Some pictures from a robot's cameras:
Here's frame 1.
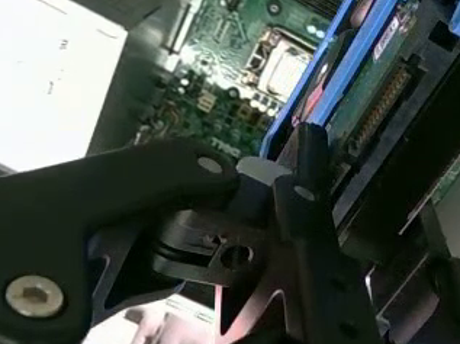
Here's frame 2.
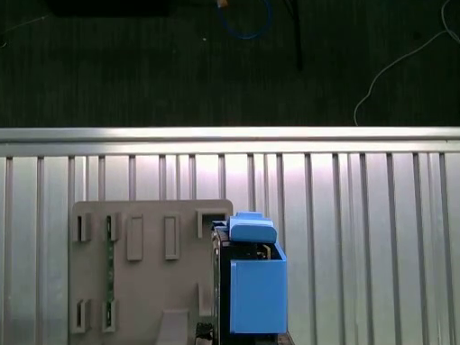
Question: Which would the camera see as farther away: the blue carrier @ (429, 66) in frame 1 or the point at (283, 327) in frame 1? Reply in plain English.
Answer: I'd go with the blue carrier @ (429, 66) in frame 1.

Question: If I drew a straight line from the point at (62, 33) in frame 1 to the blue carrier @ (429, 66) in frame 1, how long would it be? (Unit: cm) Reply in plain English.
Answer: Roughly 24.6 cm.

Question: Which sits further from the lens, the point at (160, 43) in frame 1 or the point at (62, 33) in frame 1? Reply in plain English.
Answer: The farther one is the point at (160, 43) in frame 1.

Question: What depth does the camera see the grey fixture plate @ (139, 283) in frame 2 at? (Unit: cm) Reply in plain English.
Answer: Its depth is about 44.5 cm.

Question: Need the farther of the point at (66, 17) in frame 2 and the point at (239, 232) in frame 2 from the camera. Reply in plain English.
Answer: The point at (66, 17) in frame 2 lies farther out.

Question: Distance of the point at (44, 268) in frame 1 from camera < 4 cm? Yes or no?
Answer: no

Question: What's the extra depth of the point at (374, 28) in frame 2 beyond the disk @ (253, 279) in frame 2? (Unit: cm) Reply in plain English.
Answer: The gap is 129.1 cm.

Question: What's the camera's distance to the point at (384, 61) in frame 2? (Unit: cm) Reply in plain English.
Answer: Looks like 139.8 cm.

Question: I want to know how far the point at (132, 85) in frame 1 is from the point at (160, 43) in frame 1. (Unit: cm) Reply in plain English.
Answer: The distance is about 5.1 cm.

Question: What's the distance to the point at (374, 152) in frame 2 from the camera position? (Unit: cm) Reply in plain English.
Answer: It's roughly 50.9 cm from the lens.

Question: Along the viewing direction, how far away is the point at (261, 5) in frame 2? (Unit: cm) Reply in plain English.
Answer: 136.4 cm, roughly.

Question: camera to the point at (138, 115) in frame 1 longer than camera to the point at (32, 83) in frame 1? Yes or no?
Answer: yes

